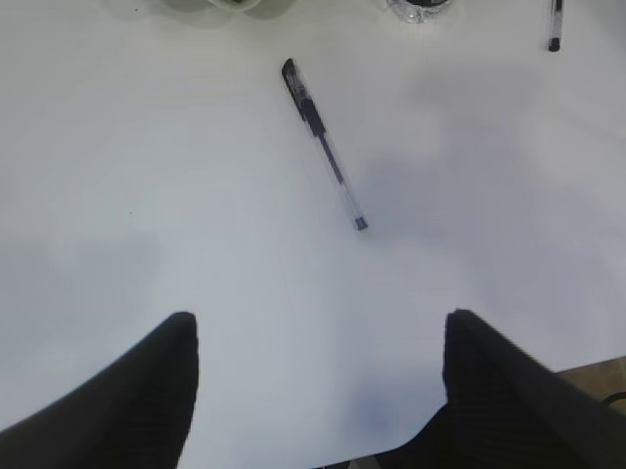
- Q: in the tool frame, how should the end effector translate to align with the pen near (303, 102)?
- left 1.2 cm, up 2.2 cm
- How far ahead, along the approach direction, is the pen near (303, 102) from the gripper fingers?
- 29.0 cm
